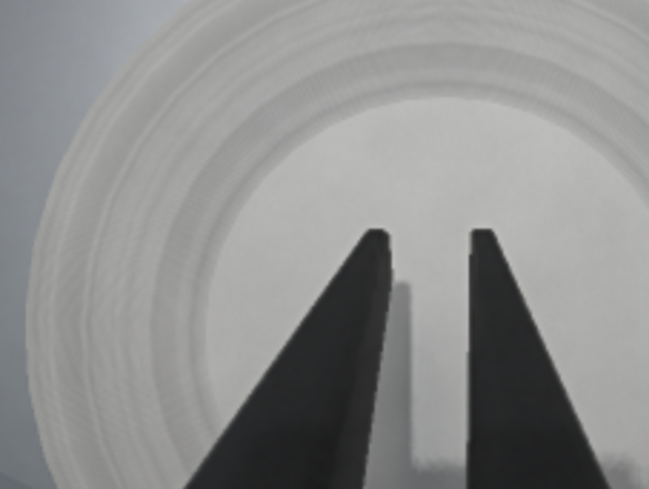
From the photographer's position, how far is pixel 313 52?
0.229 meters

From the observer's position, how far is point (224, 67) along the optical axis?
0.229 m

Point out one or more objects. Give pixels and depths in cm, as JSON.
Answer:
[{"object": "plate", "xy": [433, 138], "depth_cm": 22.8}]

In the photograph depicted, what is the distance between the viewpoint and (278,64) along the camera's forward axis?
0.754ft

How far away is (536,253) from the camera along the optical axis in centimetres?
22.0

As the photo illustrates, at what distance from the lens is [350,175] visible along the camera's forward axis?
0.231 m
